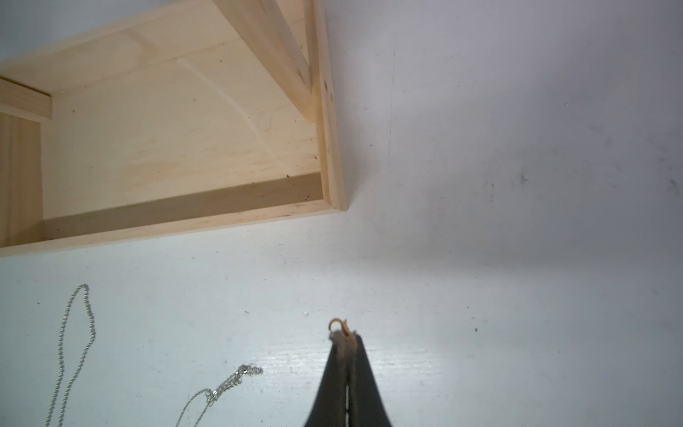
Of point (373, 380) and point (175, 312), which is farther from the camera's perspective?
point (175, 312)

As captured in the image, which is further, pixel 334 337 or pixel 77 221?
pixel 77 221

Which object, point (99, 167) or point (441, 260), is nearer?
point (441, 260)

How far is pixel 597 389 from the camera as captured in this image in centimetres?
14.3

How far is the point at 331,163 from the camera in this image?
14.4 cm

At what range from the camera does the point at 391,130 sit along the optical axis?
17.1 cm

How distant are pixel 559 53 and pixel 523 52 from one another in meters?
0.020

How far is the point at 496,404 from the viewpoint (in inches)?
5.99

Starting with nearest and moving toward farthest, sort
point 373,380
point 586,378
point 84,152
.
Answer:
1. point 373,380
2. point 586,378
3. point 84,152

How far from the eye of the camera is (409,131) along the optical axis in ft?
0.553

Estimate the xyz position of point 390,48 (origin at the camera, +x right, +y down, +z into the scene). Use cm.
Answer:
(3.3, -11.0, 17.3)

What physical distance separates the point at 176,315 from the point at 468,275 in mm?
228

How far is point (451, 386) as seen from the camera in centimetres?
15.7

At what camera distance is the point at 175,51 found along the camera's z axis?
20.4cm

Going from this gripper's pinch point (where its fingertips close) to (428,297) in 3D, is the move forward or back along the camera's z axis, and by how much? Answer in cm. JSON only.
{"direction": "forward", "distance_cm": 6.7}

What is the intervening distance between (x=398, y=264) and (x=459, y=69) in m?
0.131

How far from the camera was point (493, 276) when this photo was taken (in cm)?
15.5

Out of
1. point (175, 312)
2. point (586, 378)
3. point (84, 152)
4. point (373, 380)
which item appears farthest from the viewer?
point (84, 152)

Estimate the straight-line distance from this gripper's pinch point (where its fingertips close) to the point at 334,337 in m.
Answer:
0.075

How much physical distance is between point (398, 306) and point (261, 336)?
4.18 inches

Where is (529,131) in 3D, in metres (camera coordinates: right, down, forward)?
(0.120, -0.048, 0.155)

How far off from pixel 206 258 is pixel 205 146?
8.5cm

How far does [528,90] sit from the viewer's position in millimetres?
155

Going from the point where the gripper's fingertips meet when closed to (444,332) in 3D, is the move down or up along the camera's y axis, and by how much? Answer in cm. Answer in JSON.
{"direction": "down", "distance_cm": 2.4}

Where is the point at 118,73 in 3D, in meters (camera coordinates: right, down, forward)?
(-0.203, -0.116, 0.215)

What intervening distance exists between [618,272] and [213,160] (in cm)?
28.4

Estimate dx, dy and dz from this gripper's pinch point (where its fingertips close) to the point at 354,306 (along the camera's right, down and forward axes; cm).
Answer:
(0.7, 1.2, 7.6)
